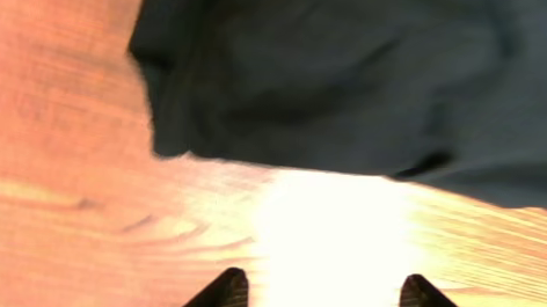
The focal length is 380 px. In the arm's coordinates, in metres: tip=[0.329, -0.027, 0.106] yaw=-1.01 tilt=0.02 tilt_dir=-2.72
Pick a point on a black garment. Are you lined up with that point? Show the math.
Black garment: at (468, 68)
Going straight down, the gripper lands at: (326, 120)
Offset right in the image ~ 0.067 m
Offset up in the image ~ 0.028 m
Image right, in the arm's axes = (cos(yaw), sin(yaw)) = (cos(-1.01), sin(-1.01)) = (0.532, -0.847)
Image up, in the arm's axes = (-sin(yaw), cos(yaw)) = (0.847, 0.532)
Move = offset right * image right + offset up * image up = 0.067 * (0.532, -0.847) + 0.028 * (0.847, 0.532) = (0.059, -0.042) m
Goal = tip + move = (0.329, -0.027) + (0.059, -0.042) = (0.388, -0.069) m
Length of the move = sqrt(0.059**2 + (-0.042)**2) = 0.072 m
Lined up (within 0.02 m)? 0.072 >= 0.02, so no
